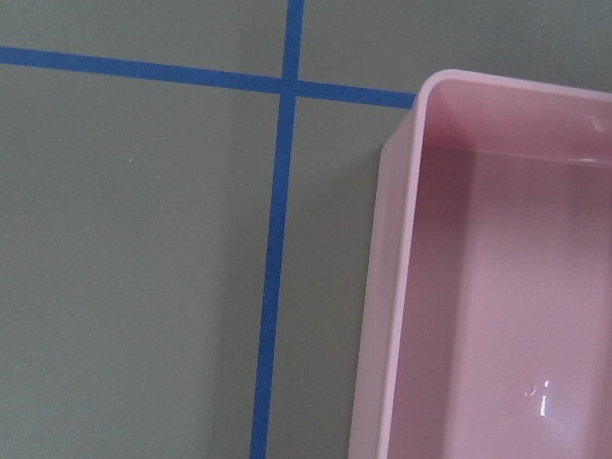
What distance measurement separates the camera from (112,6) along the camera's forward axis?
294 mm

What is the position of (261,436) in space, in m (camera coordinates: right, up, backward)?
(-0.028, -0.131, -0.301)

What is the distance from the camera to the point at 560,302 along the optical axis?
317 mm

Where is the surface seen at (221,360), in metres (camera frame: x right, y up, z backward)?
(-0.053, -0.082, -0.299)

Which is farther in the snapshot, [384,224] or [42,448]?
[42,448]

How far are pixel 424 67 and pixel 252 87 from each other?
0.11m

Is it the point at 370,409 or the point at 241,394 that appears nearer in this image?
the point at 370,409

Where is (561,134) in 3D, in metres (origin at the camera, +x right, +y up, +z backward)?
(0.143, 0.053, -0.269)

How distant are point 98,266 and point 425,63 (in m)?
0.24

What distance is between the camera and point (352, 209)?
30.7 centimetres

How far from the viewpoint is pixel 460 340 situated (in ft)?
1.02

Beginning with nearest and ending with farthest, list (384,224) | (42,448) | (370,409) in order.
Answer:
(370,409) < (384,224) < (42,448)

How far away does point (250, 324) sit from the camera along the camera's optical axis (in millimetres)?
301

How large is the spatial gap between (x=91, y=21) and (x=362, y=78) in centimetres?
16.8

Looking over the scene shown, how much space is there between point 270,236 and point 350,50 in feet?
0.42

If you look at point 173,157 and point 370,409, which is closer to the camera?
point 370,409

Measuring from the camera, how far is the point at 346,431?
0.31 metres

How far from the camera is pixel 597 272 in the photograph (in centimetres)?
31.9

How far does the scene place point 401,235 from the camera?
21.2 centimetres

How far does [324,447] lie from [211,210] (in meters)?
0.17

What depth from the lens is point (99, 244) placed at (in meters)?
0.29

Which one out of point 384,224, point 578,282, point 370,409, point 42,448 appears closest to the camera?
point 370,409

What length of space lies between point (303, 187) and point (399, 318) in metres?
0.12
